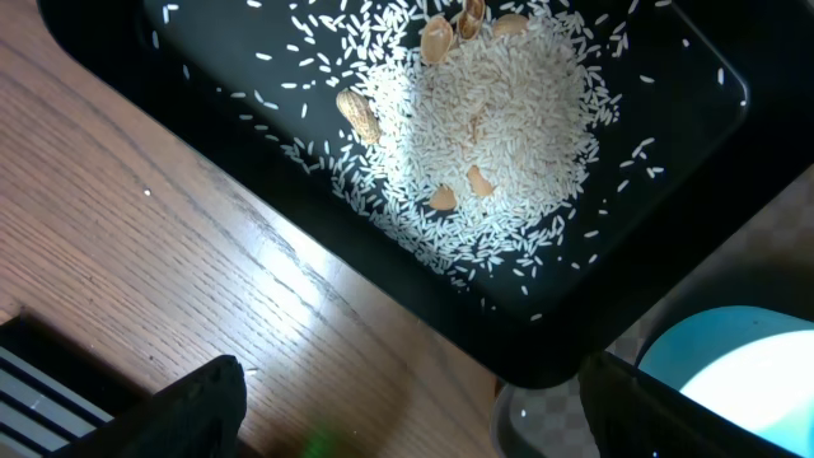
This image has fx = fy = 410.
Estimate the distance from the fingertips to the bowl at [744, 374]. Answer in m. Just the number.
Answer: 0.243
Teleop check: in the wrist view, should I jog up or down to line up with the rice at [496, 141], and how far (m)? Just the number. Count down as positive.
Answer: -0.024
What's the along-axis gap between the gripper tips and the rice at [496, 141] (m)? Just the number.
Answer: 0.122
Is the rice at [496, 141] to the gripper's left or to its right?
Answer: right
